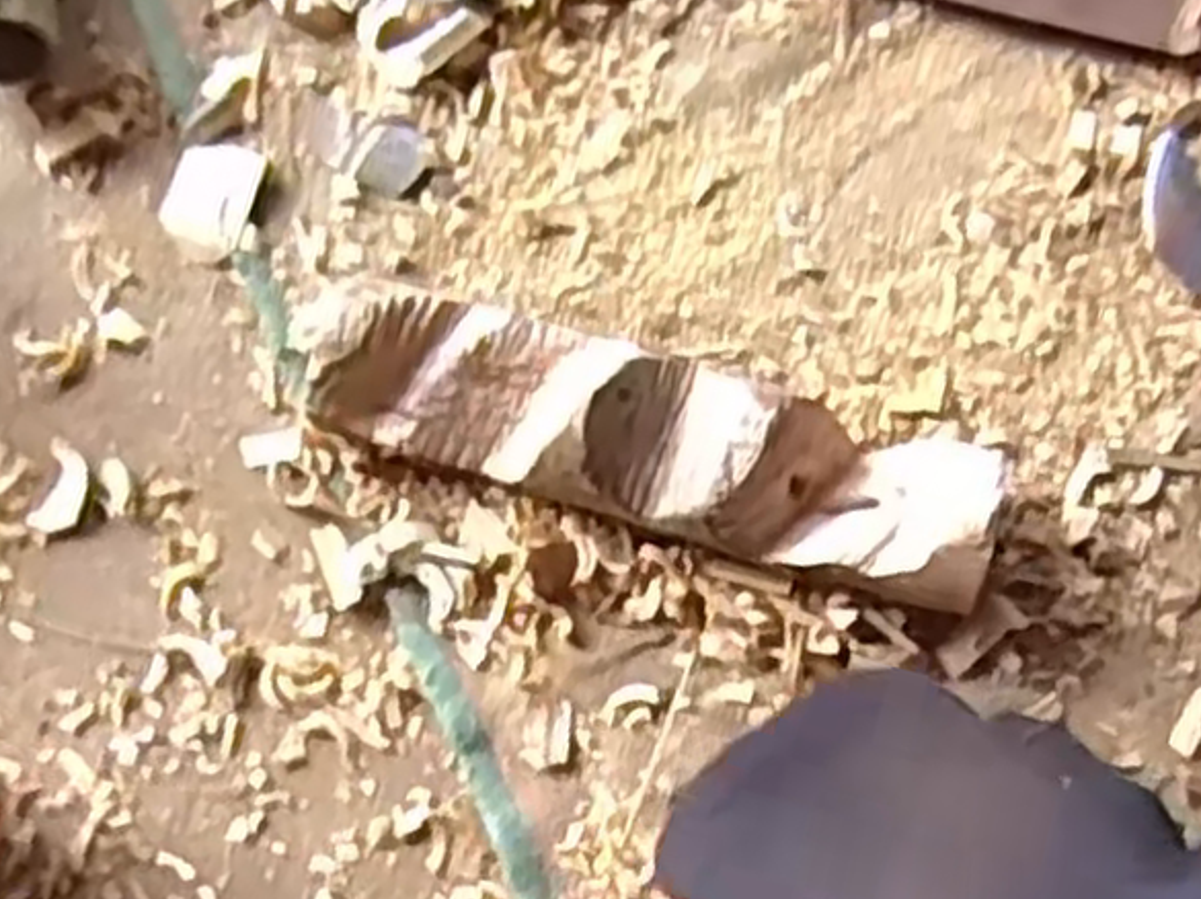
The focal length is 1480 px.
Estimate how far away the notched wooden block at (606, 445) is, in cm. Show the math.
Opposite edges: (304, 338), (992, 542)
Physical size ≈ 32.0 cm
Size in pixels = √((992 - 304)² + (542 - 338)²) = 718 px
Distance from the camera = focal length · physical size / size in pixels = 1480 · 32.0 / 718 = 66.0 cm
